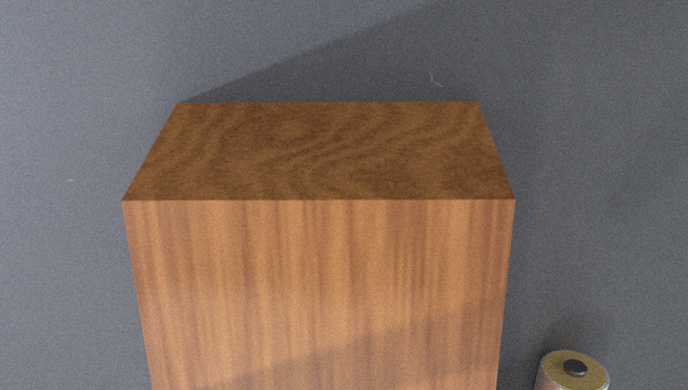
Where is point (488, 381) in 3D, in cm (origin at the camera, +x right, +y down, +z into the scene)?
(2.3, 3.0, 12.4)

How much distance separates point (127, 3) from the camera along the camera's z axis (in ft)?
0.445

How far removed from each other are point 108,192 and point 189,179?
0.145ft

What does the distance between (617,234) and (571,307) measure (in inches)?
0.75

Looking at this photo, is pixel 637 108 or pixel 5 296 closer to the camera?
pixel 637 108

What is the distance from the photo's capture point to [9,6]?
0.447 ft

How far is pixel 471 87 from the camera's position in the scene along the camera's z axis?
0.142 metres

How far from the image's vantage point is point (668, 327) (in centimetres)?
16.6

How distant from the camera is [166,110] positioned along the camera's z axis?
14.5 cm

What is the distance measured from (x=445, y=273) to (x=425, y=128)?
1.14 inches

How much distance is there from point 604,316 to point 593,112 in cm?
4.7

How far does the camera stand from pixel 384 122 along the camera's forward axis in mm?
135

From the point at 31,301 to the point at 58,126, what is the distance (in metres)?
0.043

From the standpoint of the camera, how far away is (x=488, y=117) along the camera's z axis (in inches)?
5.70

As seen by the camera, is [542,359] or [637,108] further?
[542,359]

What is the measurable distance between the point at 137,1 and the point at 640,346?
0.411 feet

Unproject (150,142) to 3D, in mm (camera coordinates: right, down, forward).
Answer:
(-37, -10, 148)

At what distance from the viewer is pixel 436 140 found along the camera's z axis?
0.418 ft

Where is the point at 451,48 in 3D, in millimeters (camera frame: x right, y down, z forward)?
(19, -26, 139)

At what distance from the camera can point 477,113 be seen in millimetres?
138
